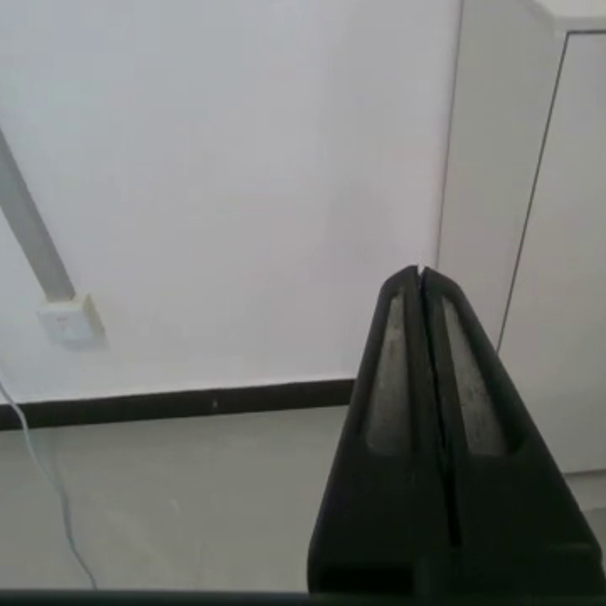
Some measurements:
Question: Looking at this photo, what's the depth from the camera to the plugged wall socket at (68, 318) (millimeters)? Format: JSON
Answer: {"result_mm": 843}

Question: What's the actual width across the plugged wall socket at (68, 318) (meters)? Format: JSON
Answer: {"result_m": 0.080}

